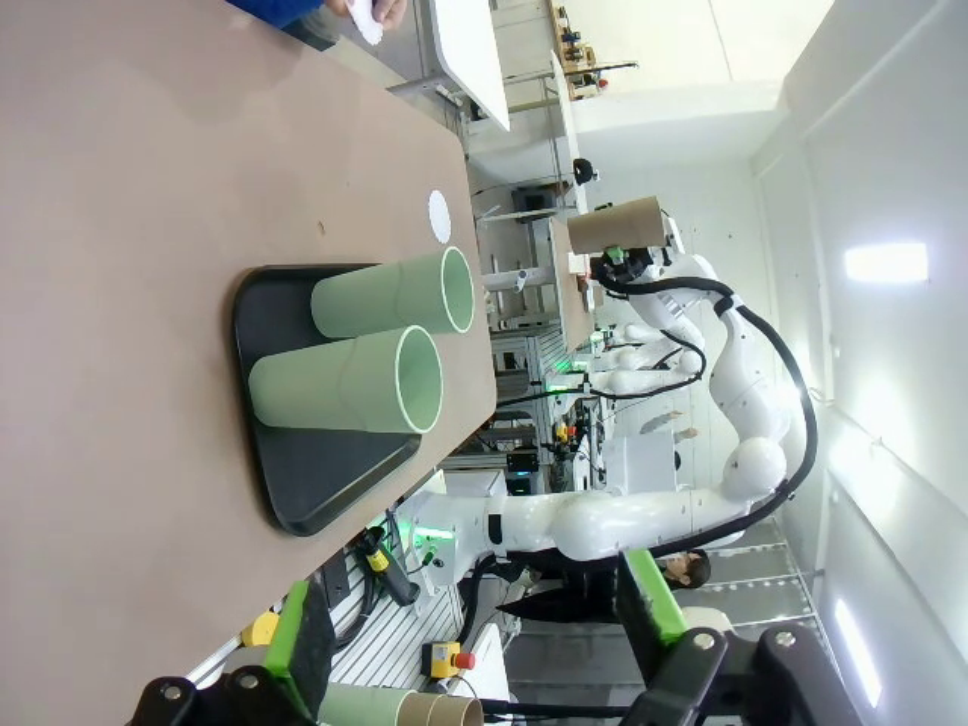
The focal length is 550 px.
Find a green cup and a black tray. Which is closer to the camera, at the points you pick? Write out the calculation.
Green cup: pixel (378, 381), depth ≈ 41.1 cm
Black tray: pixel (313, 472), depth ≈ 55.9 cm
Depths: 41.1 < 55.9
Closer: green cup
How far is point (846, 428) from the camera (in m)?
3.355
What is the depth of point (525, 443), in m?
2.851
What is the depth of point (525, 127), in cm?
409.9
